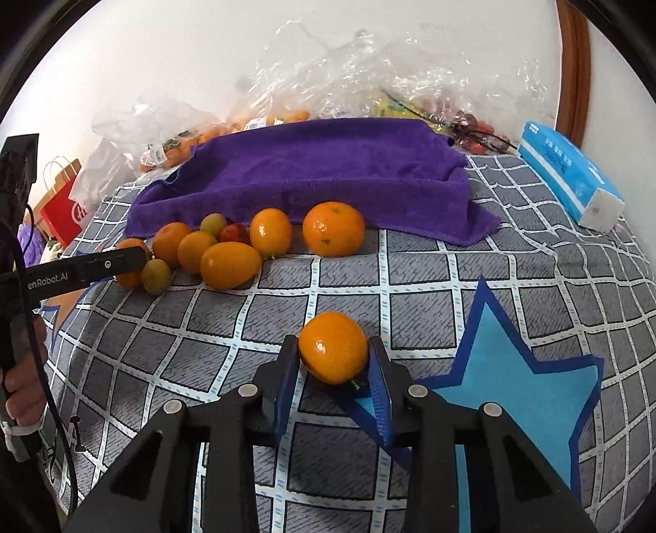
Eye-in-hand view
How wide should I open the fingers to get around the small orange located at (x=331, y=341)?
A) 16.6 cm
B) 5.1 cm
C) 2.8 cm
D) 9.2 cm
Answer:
C)
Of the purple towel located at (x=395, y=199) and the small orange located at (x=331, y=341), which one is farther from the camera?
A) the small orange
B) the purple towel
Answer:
B)
